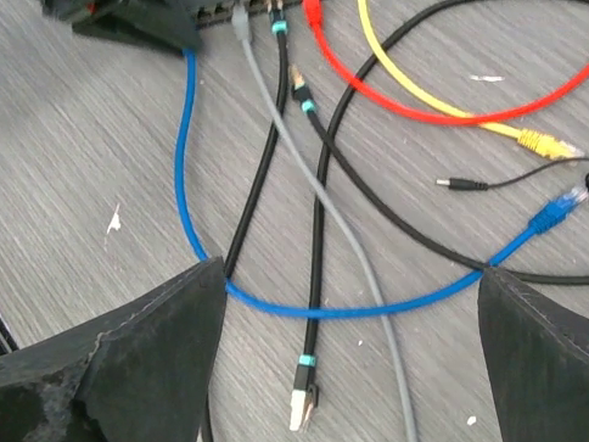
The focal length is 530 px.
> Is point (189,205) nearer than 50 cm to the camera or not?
Yes.
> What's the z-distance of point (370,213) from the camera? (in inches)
14.2
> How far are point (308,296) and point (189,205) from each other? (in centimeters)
11.3
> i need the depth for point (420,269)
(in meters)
0.340
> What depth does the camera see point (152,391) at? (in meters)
0.103
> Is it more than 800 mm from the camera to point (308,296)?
No.
